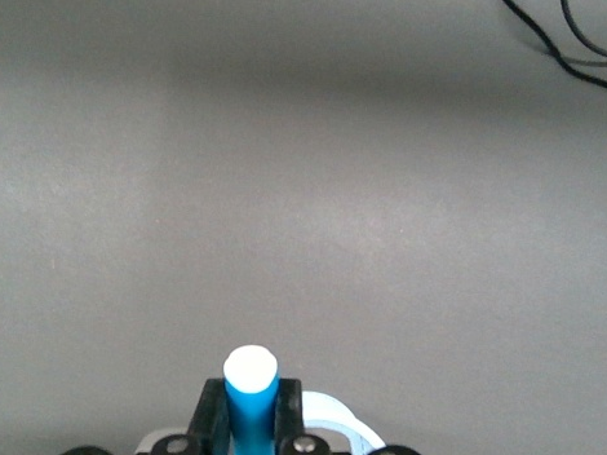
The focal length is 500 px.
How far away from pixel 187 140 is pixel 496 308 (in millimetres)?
262

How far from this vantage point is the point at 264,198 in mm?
377

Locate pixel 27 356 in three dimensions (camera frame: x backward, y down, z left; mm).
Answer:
(-344, 92, 198)

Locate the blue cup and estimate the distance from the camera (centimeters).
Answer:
[344,419], 31.0 centimeters

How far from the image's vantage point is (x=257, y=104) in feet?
1.283

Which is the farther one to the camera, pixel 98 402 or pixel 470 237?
pixel 470 237

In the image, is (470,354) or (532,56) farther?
(532,56)

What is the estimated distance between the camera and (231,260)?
0.366m

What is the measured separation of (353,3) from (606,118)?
0.723 feet

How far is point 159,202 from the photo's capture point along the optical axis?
37.1 centimetres

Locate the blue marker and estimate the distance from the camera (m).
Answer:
(251, 437), 0.148 m

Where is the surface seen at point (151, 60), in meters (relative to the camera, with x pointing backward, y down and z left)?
(-0.393, -0.133, 0.121)

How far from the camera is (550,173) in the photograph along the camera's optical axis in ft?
1.294

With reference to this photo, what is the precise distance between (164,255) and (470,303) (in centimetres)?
22.7

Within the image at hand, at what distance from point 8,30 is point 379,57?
0.981 ft

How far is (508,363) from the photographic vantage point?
1.194ft

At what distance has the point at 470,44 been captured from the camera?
412 millimetres

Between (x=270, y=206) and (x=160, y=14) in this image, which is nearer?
(x=270, y=206)

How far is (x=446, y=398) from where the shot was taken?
35.6cm
